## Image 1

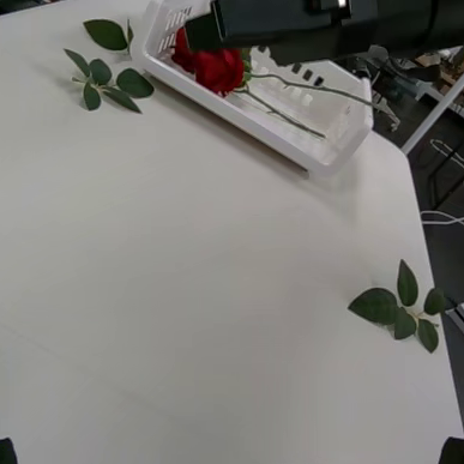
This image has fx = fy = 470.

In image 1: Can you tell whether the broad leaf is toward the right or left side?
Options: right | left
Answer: left
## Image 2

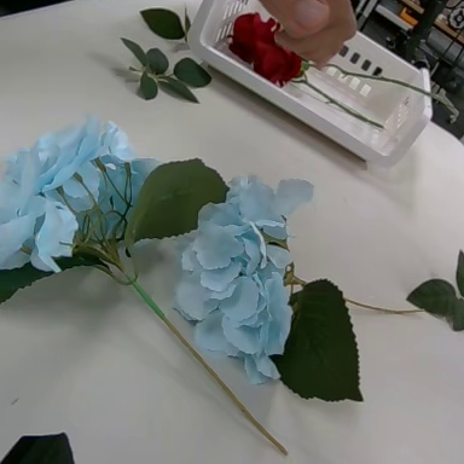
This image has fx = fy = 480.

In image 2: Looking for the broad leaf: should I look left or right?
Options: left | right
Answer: right
